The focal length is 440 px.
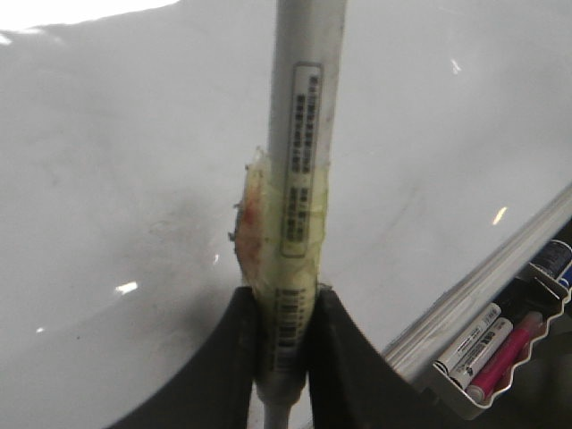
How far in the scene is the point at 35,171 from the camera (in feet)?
0.432

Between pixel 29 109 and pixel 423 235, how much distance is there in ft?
0.601

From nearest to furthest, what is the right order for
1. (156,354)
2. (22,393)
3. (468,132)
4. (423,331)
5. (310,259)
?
(310,259) → (22,393) → (156,354) → (423,331) → (468,132)

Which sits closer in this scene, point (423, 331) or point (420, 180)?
point (423, 331)

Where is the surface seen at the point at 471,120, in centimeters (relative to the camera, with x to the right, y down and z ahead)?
(11.5, -4.8, 27.7)

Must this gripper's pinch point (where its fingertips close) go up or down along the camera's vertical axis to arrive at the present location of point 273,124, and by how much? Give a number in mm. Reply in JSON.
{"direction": "up", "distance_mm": 47}

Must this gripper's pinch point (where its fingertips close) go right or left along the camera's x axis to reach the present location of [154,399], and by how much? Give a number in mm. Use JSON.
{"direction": "left", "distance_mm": 20}

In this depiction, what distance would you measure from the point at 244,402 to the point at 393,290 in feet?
0.489

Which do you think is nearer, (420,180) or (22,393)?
(22,393)

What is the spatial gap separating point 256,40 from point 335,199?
0.077 m

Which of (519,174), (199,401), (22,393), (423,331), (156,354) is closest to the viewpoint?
(199,401)

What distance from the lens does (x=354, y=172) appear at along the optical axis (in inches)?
8.21

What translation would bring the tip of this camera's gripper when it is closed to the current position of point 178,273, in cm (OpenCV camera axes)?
(-3.7, -0.7, 3.5)

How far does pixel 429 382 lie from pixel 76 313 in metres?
0.330

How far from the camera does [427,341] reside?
210 mm

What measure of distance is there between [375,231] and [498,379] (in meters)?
0.261

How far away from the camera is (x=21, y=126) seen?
0.132m

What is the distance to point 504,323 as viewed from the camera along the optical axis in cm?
42.7

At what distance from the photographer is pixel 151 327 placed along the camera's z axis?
0.143 metres

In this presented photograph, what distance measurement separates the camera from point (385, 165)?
0.222 meters

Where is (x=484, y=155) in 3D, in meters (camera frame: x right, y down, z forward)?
(0.125, -0.026, 0.280)

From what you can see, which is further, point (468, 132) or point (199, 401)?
point (468, 132)

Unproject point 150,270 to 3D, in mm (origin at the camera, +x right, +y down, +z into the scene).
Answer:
(-45, 24, 146)

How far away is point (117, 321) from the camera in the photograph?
0.452 ft

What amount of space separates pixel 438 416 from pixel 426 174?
0.189 metres

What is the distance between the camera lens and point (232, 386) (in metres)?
0.071

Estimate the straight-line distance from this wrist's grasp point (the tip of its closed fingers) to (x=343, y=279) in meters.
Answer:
0.081
